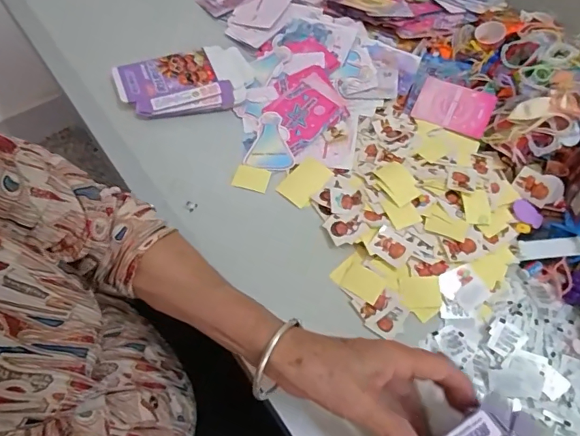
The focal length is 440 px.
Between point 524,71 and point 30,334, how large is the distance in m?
0.559

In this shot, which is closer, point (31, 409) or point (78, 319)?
point (31, 409)

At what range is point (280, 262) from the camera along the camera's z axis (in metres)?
0.465

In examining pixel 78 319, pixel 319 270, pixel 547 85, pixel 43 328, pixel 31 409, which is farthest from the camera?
pixel 547 85

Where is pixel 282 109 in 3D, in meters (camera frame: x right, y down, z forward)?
(-0.010, -0.133, 0.544)

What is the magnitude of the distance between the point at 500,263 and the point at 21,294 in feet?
1.400

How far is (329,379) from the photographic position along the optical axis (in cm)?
29.0

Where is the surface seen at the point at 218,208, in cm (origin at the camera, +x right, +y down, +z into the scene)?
(-7.8, -1.1, 48.7)

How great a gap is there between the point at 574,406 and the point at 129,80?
1.916 ft

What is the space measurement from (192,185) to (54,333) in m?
0.236

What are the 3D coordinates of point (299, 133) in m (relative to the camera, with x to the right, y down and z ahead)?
(0.012, -0.101, 0.531)

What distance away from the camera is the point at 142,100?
533 millimetres

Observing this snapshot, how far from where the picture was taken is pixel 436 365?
1.021ft

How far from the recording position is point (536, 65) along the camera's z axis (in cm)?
52.4

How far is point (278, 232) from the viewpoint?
479mm

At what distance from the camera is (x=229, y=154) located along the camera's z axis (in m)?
0.524

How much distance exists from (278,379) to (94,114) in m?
0.396

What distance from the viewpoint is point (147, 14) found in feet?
2.215

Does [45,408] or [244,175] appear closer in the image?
[45,408]

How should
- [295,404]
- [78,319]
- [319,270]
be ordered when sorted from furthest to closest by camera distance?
1. [319,270]
2. [295,404]
3. [78,319]

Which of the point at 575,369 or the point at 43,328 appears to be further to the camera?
the point at 575,369

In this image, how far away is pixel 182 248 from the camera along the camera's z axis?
1.213 ft

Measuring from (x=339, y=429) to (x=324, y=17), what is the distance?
1.657 feet
